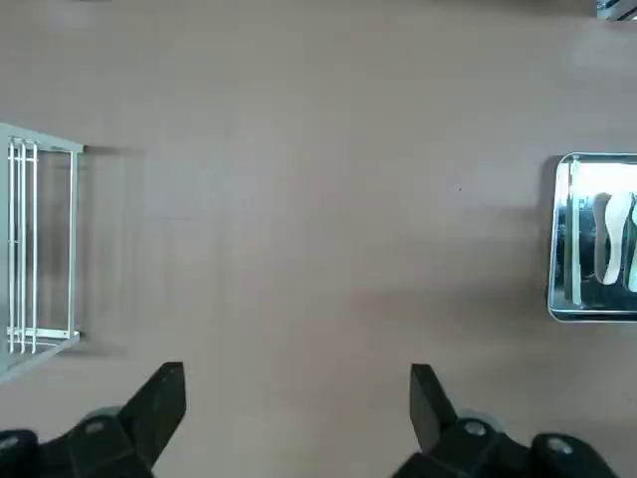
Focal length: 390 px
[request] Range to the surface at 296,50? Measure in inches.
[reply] Around 23.3 inches.
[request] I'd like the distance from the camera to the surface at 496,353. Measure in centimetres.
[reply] Around 62.9 centimetres.
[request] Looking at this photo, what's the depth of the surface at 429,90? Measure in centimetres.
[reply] Around 59.7 centimetres.
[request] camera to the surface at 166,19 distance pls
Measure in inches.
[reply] Around 23.1 inches.
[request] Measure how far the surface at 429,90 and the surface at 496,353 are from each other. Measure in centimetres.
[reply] Around 43.5 centimetres.
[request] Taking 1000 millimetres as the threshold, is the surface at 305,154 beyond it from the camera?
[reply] No.
